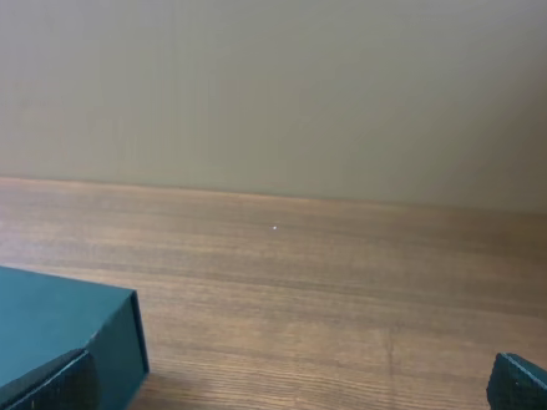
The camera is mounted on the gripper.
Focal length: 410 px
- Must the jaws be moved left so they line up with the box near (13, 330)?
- yes
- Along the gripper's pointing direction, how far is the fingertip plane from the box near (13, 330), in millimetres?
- 119 mm or so.
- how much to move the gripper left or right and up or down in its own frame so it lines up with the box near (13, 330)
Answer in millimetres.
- Move 171 mm left and 88 mm down.
